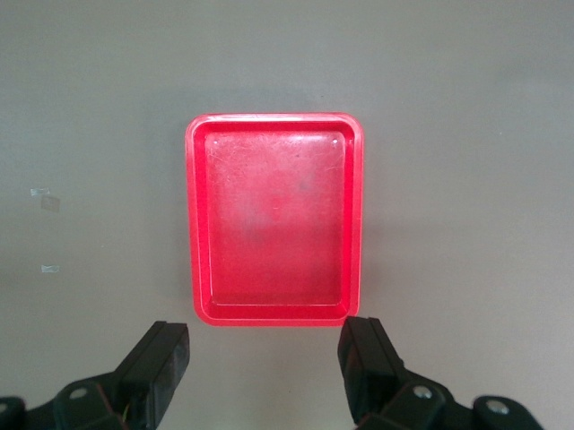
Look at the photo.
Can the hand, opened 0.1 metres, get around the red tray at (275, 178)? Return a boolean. false
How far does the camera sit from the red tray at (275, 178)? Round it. 0.55 metres
